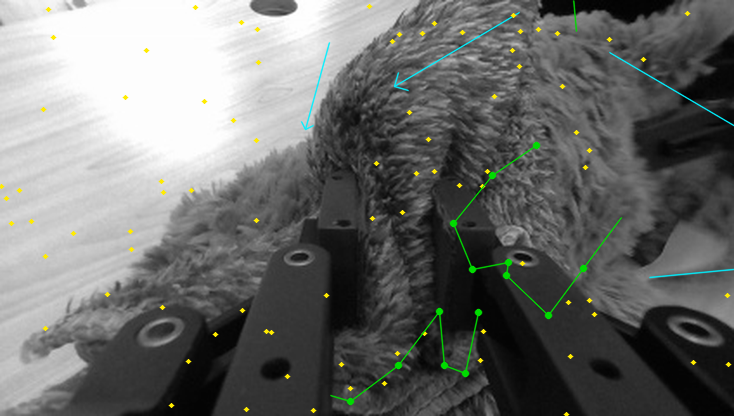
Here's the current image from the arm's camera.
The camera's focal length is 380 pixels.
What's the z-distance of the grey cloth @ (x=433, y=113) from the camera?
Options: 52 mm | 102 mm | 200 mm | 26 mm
102 mm
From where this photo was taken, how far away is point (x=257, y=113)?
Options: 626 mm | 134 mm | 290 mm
290 mm
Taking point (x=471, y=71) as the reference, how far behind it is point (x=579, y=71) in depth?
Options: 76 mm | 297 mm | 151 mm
76 mm
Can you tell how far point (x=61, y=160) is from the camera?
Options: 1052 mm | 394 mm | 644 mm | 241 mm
241 mm
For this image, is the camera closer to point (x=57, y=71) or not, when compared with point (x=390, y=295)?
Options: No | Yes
No
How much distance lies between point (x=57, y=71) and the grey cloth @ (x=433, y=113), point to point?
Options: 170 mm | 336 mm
336 mm
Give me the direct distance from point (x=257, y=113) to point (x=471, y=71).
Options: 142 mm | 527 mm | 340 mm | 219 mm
219 mm
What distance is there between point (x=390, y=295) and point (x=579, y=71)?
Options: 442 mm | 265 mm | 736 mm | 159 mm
159 mm
